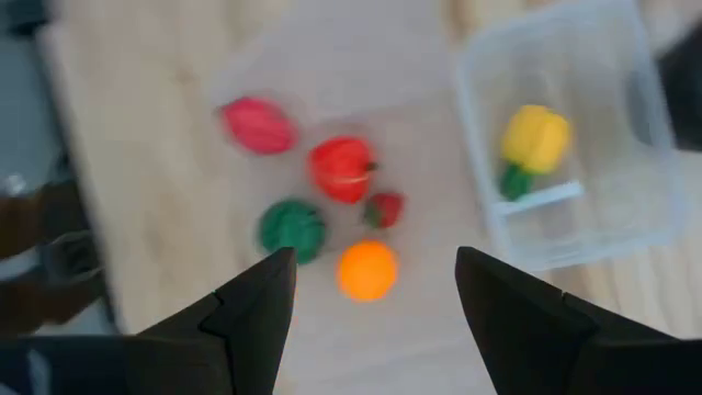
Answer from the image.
<question>Give an estimate of the distance between the orange @ (368, 270) and the container @ (614, 224). Give it in metres. Answer in JSON.</question>
<answer>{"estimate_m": 0.229}</answer>
<question>What gripper opening do I need for the orange? Give it in metres. Answer in JSON.</question>
<answer>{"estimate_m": 0.054}</answer>
<question>Across, is the strawberry bigger than 0.02m? Answer in JSON.</question>
<answer>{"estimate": true}</answer>
